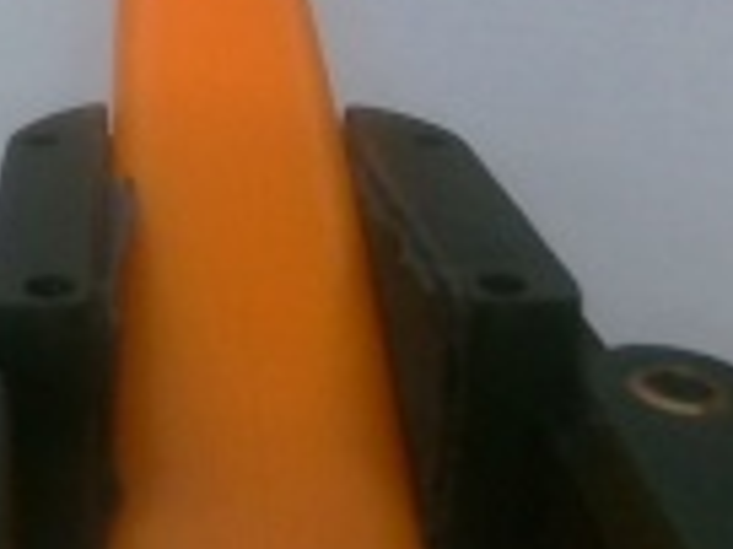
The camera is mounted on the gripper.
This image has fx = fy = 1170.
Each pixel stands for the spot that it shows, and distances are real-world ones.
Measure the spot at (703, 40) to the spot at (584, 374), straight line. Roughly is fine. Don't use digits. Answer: twenty-one centimetres
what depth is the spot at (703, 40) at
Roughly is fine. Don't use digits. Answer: twenty-seven centimetres
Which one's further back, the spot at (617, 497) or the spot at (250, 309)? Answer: the spot at (250, 309)
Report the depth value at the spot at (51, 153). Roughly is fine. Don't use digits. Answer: ten centimetres
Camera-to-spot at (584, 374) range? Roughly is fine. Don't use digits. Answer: eight centimetres
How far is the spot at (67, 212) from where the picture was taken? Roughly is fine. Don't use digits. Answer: nine centimetres
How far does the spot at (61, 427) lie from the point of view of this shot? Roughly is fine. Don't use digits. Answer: eight centimetres
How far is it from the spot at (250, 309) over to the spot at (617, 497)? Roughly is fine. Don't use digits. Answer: three centimetres
